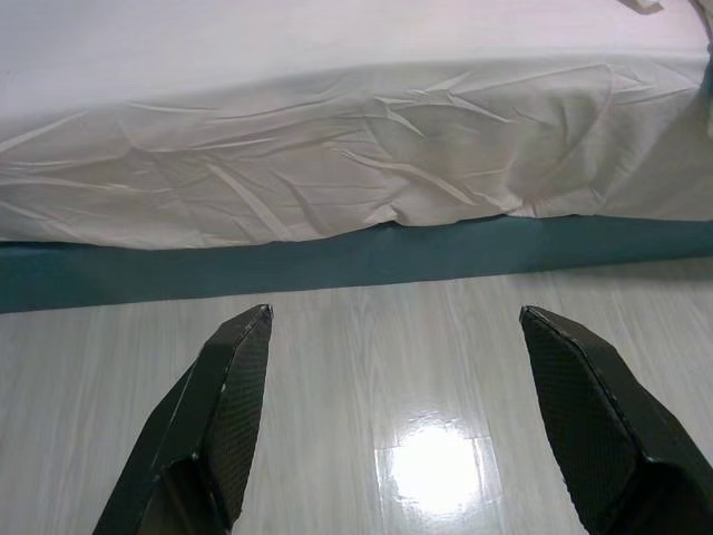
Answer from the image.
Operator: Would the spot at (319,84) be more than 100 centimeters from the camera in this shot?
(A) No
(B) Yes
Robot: A
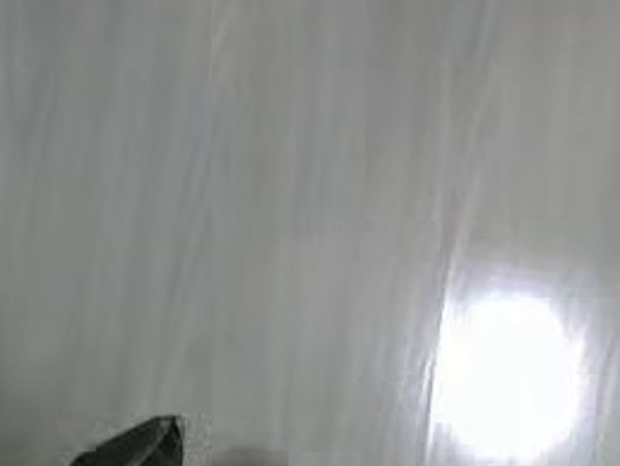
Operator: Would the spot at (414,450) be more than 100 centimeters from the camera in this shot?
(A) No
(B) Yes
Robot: A
